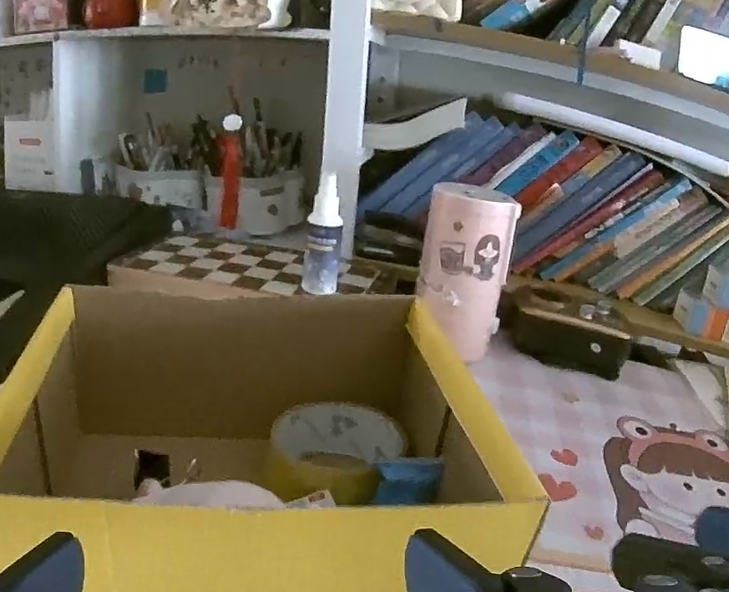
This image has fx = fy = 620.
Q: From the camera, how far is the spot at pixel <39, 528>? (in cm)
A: Close to 19.4cm.
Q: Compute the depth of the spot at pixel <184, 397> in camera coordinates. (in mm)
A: It's roughly 418mm from the lens.
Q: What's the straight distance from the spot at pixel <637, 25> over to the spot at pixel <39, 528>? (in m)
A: Close to 0.780m.
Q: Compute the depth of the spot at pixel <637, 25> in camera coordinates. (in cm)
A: The spot at pixel <637, 25> sits about 66.2cm away.
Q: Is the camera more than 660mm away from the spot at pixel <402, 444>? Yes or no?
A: no
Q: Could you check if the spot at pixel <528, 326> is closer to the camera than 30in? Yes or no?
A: yes
